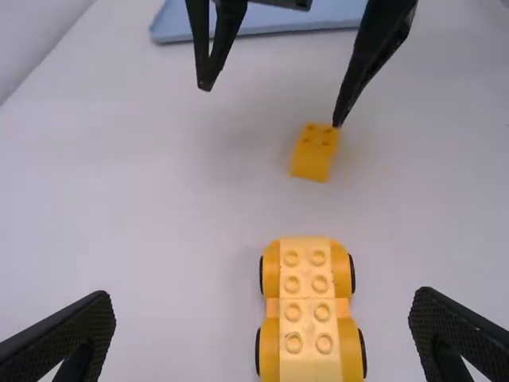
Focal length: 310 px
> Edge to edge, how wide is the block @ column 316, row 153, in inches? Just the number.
1.3
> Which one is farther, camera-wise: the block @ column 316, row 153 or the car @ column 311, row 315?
block
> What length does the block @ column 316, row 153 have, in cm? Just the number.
5.1
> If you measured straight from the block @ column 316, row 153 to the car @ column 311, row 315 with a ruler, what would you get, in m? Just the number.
0.136
